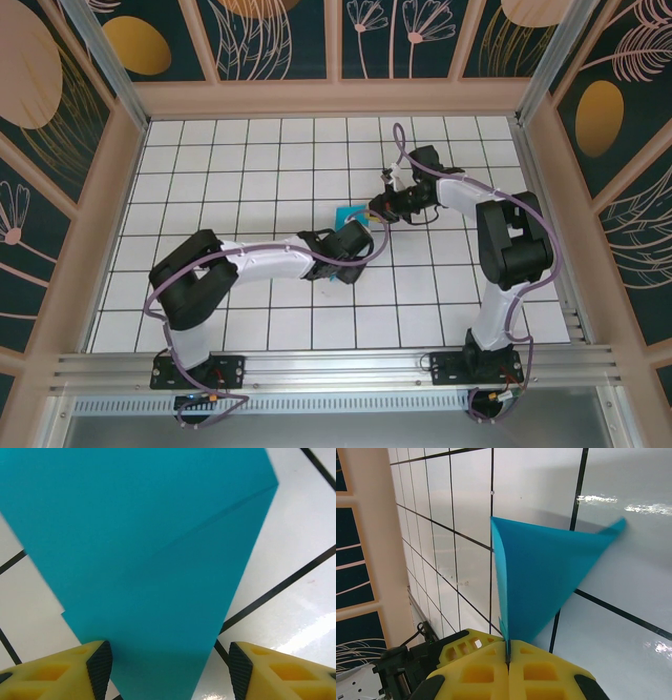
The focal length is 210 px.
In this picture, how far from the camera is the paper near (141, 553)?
Around 11.5 cm.
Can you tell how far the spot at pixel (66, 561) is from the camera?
11.8 cm from the camera.
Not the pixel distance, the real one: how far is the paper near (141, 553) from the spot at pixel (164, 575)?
About 1.8 cm apart.
